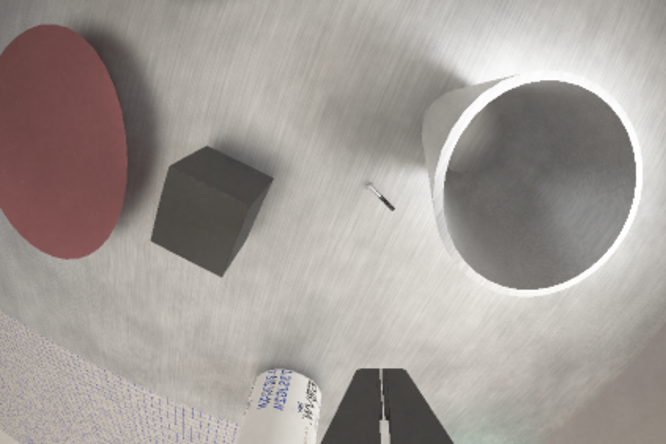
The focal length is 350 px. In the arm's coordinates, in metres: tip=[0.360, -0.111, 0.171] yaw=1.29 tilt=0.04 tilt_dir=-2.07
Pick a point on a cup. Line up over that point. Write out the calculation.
Cup: pixel (531, 180)
Spot straight below the gripper: (376, 223)
Error right in the picture ≈ 0.079 m
Error up in the picture ≈ 0.049 m
Picture right, in the arm's axes = (cos(yaw), sin(yaw)) = (cos(1.29), sin(1.29)) = (0.277, 0.961)
Picture up, in the arm's axes = (-sin(yaw), cos(yaw)) = (-0.961, 0.277)
Move = error right * picture right + error up * picture up = 0.079 * (0.277, 0.961) + 0.049 * (-0.961, 0.277) = (-0.025, 0.089) m
Target = tip + move = (0.360, -0.111) + (-0.025, 0.089) = (0.335, -0.022) m
Length of the move = sqrt((-0.025)^2 + 0.089^2) = 0.092 m
Lined up before moving (within 0.02 m)? 0.092 >= 0.02, so no
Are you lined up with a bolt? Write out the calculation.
Bolt: pixel (380, 196)
Spot straight below the gripper: (376, 223)
Error right in the picture ≈ 0.001 m
Error up in the picture ≈ 0.020 m
Picture right, in the arm's axes = (cos(yaw), sin(yaw)) = (cos(1.29), sin(1.29)) = (0.277, 0.961)
Picture up, in the arm's axes = (-sin(yaw), cos(yaw)) = (-0.961, 0.277)
Move = error right * picture right + error up * picture up = 0.001 * (0.277, 0.961) + 0.020 * (-0.961, 0.277) = (-0.019, 0.007) m
Target = tip + move = (0.360, -0.111) + (-0.019, 0.007) = (0.341, -0.104) m
Length of the move = sqrt((-0.019)^2 + 0.007^2) = 0.02025 m
Lined up (within 0.02 m)? 0.02025 >= 0.02, so no
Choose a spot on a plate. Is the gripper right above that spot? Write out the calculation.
Plate: pixel (55, 142)
Spot straight below the gripper: (376, 223)
Error right in the picture ≈ -0.251 m
Error up in the picture ≈ 0.076 m
Picture right, in the arm's axes = (cos(yaw), sin(yaw)) = (cos(1.29), sin(1.29)) = (0.277, 0.961)
Picture up, in the arm's axes = (-sin(yaw), cos(yaw)) = (-0.961, 0.277)
Move = error right * picture right + error up * picture up = -0.251 * (0.277, 0.961) + 0.076 * (-0.961, 0.277) = (-0.143, -0.220) m
Target = tip + move = (0.360, -0.111) + (-0.143, -0.220) = (0.217, -0.331) m
Length of the move = sqrt((-0.143)^2 + (-0.220)^2) = 0.262 m
Lined up (within 0.02 m)? 0.262 >= 0.02, so no
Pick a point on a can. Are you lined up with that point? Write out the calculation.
Can: pixel (273, 443)
Spot straight below the gripper: (376, 223)
Error right in the picture ≈ -0.072 m
Error up in the picture ≈ -0.140 m
Picture right, in the arm's axes = (cos(yaw), sin(yaw)) = (cos(1.29), sin(1.29)) = (0.277, 0.961)
Picture up, in the arm's axes = (-sin(yaw), cos(yaw)) = (-0.961, 0.277)
Move = error right * picture right + error up * picture up = -0.072 * (0.277, 0.961) + (-0.140) * (-0.961, 0.277) = (0.115, -0.108) m
Target = tip + move = (0.360, -0.111) + (0.115, -0.108) = (0.475, -0.219) m
Length of the move = sqrt(0.115^2 + (-0.108)^2) = 0.158 m
Lined up (within 0.02 m)? 0.158 >= 0.02, so no
